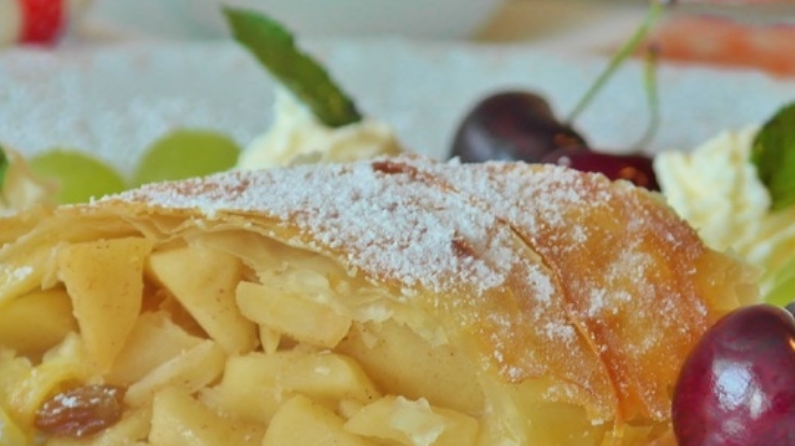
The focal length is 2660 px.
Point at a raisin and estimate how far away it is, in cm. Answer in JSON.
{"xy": [80, 409], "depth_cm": 35.8}
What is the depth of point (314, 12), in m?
0.523
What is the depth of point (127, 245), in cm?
36.3
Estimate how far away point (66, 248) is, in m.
0.362
